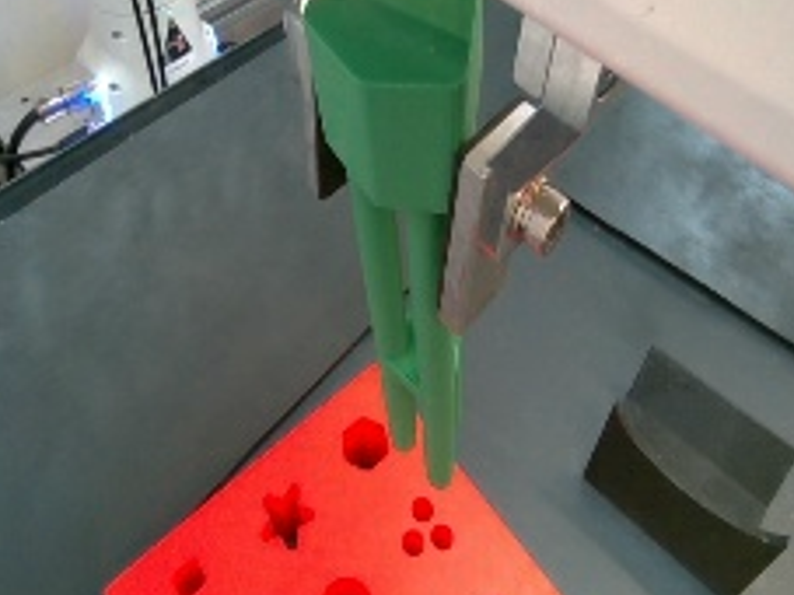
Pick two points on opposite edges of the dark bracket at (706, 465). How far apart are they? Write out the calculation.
Real size ≈ 11.0 cm
Edges: (654, 536), (743, 415)
Size in the image = √((743 - 654)² + (536 - 415)²) = 150 px
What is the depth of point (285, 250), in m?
0.476
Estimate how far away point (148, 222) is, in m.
0.416
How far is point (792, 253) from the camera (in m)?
0.510
